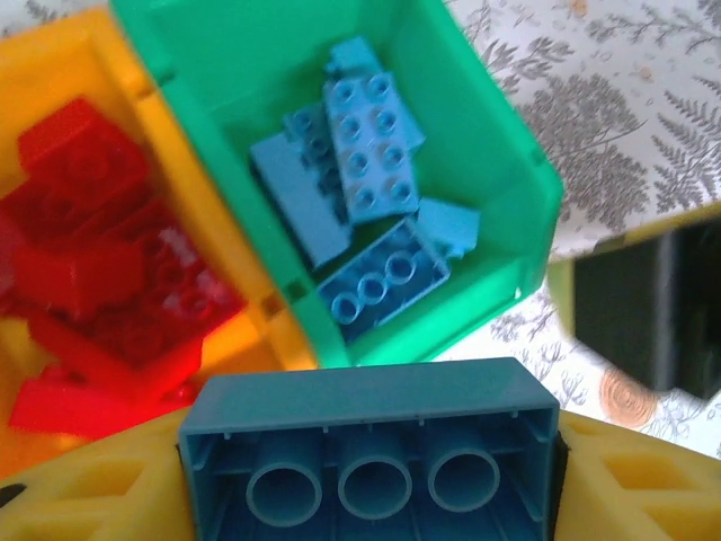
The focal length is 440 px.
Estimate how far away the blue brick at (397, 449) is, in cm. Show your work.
Actual size ≈ 6.2 cm
Opposite edges: (180, 449), (552, 449)
Size in the image = 552 − 180 = 372 px
Distance from the camera = focal length × actual size / size in the image = 440 × 6.2 / 372 = 7.3 cm
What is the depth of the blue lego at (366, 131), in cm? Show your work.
Actual size ≈ 6.2 cm
Opposite edges: (356, 78), (384, 216)
Size in the image = √((384 − 356)² + (216 − 78)²) = 141 px
Distance from the camera = focal length × actual size / size in the image = 440 × 6.2 / 141 = 19.3 cm
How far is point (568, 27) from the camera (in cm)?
29.3
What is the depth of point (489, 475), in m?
0.081
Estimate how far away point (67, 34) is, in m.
0.149
